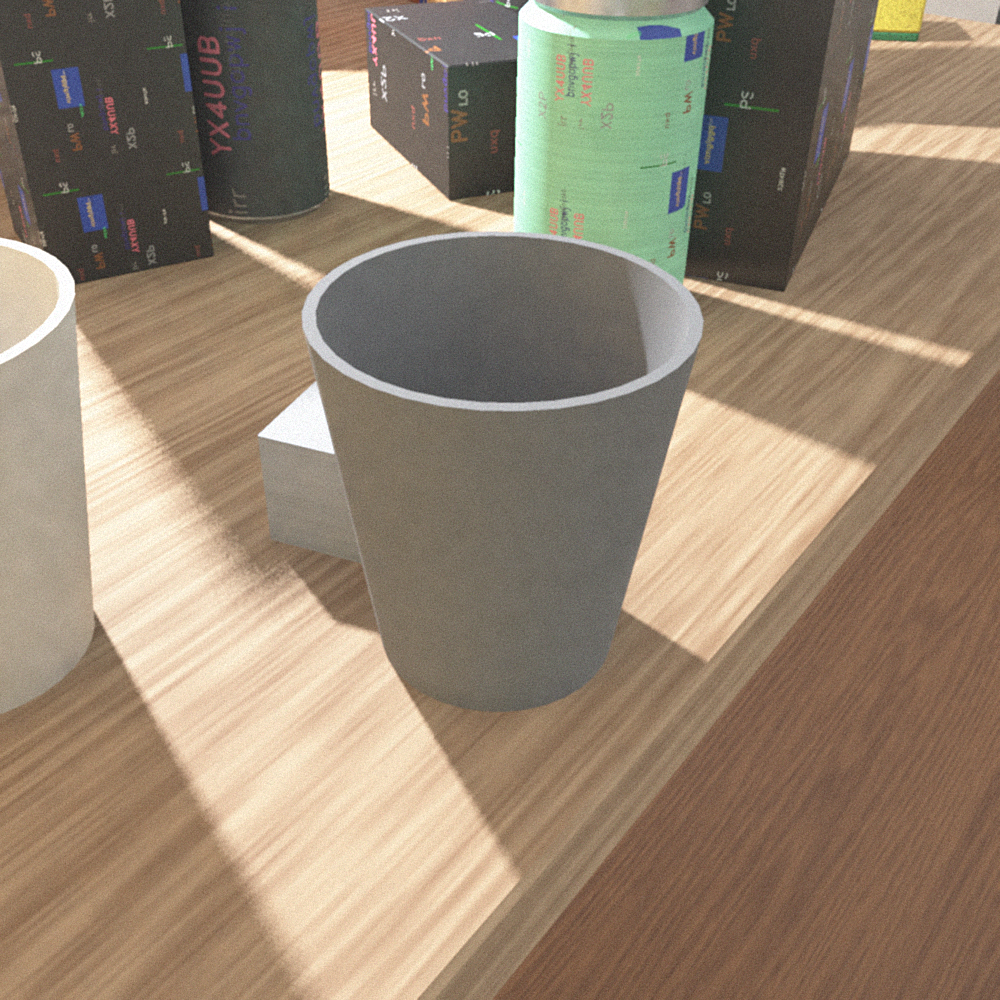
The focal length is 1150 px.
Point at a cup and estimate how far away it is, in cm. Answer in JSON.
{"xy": [499, 488], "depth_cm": 23.6}
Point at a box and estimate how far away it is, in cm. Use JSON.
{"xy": [447, 91], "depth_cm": 54.2}
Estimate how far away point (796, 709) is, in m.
1.447
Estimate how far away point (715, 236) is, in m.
0.489
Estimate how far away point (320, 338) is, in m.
0.245
